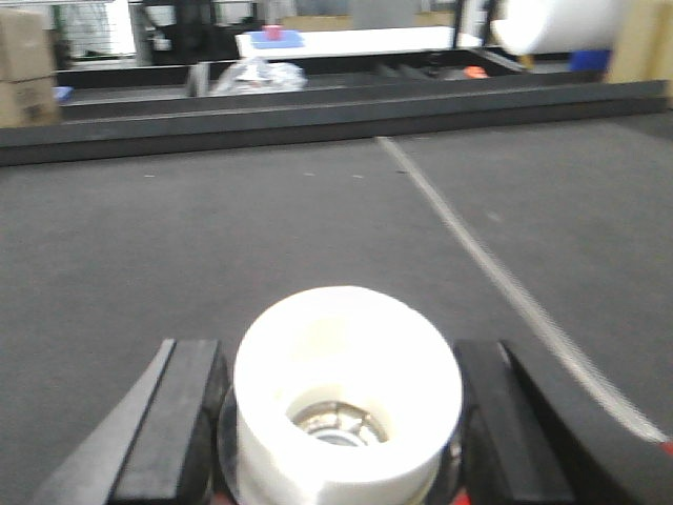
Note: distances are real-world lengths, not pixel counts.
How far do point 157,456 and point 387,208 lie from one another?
0.786 meters

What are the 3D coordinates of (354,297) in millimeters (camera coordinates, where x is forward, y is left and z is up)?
(112, -4, -13)

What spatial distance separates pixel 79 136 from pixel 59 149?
0.199ft

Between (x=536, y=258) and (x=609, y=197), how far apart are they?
260 millimetres

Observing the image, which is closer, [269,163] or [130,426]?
[130,426]

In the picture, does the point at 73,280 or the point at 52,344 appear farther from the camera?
the point at 73,280

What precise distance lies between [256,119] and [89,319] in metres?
0.596

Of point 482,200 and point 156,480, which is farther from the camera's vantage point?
point 482,200

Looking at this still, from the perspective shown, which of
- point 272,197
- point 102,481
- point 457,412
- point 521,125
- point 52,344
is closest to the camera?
point 102,481

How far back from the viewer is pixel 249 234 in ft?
2.578

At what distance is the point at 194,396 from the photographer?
89 millimetres

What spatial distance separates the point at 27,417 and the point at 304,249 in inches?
15.15

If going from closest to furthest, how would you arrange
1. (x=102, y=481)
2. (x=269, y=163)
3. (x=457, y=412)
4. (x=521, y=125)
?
(x=102, y=481) → (x=457, y=412) → (x=269, y=163) → (x=521, y=125)

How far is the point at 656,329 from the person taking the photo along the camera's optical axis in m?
0.591

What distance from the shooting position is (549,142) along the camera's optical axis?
43.20 inches

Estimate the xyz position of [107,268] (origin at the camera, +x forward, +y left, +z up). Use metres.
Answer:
(0.718, 0.313, -0.046)

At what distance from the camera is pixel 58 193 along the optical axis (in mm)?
959

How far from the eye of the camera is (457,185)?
3.021 feet

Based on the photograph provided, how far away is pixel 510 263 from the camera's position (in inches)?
29.24

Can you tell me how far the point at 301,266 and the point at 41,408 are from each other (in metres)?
0.346

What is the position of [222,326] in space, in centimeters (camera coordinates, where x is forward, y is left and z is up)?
(65.1, 14.2, -11.4)

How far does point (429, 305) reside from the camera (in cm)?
66.0

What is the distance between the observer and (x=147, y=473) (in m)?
0.074
